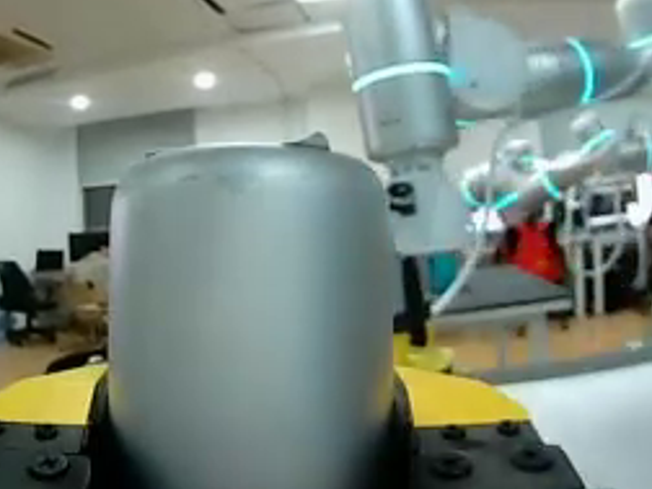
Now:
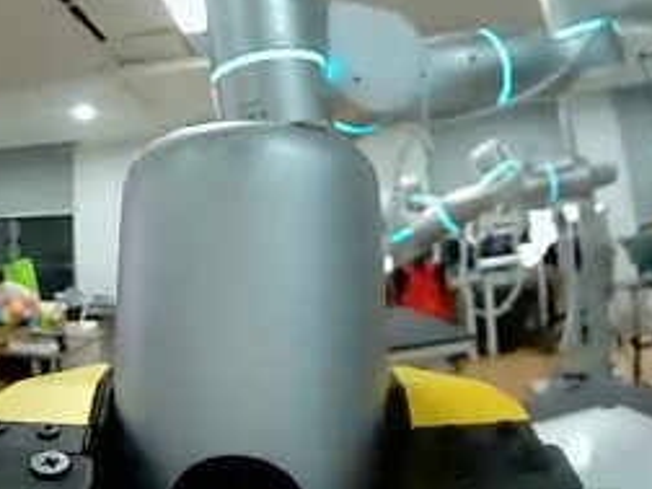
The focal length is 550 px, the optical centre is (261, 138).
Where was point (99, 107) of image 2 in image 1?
[220, 74]
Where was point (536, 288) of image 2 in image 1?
[637, 250]
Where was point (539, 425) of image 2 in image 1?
[602, 375]
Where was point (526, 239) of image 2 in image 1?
[634, 198]
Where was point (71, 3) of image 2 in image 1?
out of view
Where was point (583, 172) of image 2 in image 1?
out of view
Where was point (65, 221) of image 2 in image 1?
hidden
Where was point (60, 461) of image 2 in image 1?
on the gripper
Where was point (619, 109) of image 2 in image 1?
out of view
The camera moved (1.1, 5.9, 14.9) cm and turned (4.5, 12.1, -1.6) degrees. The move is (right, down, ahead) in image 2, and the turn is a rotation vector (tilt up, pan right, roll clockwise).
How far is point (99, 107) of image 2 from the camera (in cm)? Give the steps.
Same point in image 1: (220, 74)
Lens distortion: small
With the camera's turn undone = (220, 74) rotated by (-4.5, -12.1, 1.6) degrees = (101, 113)
Disparity in y = 113 − 107 = 6 px, too small to triangulate
Depth by eye ≈ 477.6 cm
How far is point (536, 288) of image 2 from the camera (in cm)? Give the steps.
Same point in image 1: (637, 250)
Lens distortion: too large to triangulate
Depth by eye ≈ 412.9 cm
